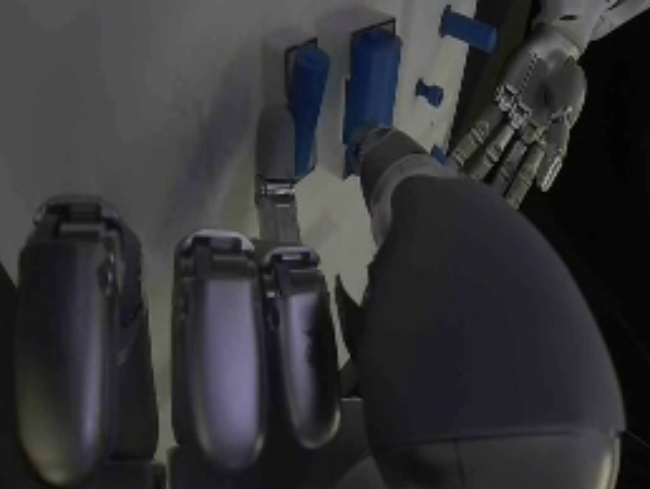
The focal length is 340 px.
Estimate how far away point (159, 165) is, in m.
0.117
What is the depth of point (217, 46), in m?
0.119
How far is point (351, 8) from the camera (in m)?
0.172
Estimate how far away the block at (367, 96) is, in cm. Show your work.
True span ≈ 2.4 cm
Opposite edges: (345, 94), (393, 99)
Apparent span = √((393 − 345)² + (99 − 94)²) = 48 px
Depth = focal length × true span ÷ apparent span = 340 × 2.4 ÷ 48 = 17.0 cm
